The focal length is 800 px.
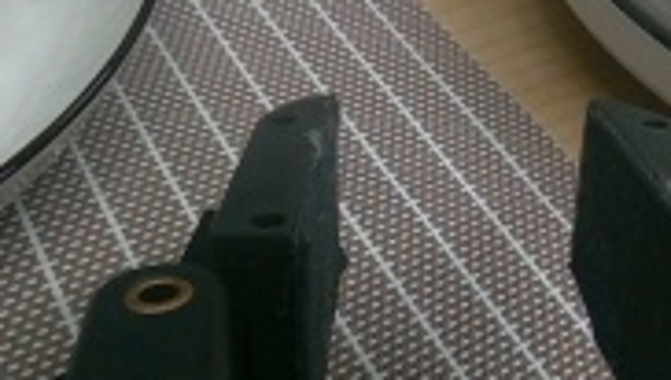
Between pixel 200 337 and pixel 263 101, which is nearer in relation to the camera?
pixel 200 337

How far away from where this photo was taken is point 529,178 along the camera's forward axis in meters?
0.16

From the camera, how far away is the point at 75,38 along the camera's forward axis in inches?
5.95

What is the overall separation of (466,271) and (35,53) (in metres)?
0.09

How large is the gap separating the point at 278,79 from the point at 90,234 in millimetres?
53

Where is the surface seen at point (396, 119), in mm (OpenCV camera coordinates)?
(13, -15, 168)

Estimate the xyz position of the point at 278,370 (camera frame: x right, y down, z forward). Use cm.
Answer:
(-0.5, 1.7, 7.7)

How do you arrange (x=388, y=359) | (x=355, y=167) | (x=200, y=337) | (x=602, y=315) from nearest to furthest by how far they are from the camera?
(x=200, y=337)
(x=602, y=315)
(x=388, y=359)
(x=355, y=167)

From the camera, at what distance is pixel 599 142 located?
0.09 m

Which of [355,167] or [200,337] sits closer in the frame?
[200,337]

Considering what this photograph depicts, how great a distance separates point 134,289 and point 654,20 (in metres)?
0.11

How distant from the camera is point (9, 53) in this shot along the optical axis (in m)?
0.16

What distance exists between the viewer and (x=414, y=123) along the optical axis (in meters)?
0.17

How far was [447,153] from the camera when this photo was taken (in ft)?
0.54

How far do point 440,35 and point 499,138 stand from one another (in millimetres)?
34

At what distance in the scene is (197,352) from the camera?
0.206 feet

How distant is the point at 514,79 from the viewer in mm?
182

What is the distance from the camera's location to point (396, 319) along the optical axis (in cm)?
13.9

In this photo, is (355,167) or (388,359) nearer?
(388,359)

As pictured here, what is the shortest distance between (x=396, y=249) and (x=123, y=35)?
0.199 feet

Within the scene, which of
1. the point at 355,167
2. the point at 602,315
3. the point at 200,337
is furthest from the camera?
the point at 355,167

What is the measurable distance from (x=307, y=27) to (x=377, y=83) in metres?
0.02

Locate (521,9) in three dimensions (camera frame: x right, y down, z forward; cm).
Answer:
(4.8, -4.6, 19.9)
